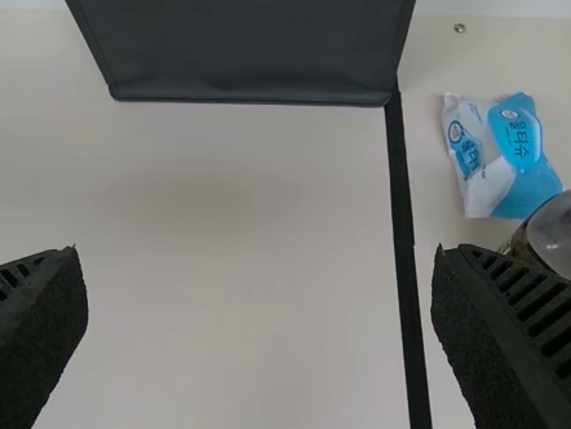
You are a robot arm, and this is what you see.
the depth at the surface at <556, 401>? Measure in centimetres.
6.8 cm

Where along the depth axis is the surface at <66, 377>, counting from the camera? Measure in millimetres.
415 mm

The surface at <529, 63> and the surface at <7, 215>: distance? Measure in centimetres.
56.7 cm

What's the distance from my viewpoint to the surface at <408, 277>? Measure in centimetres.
45.4 cm

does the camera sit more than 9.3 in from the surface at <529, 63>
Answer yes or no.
yes

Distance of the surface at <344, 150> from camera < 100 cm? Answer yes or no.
yes

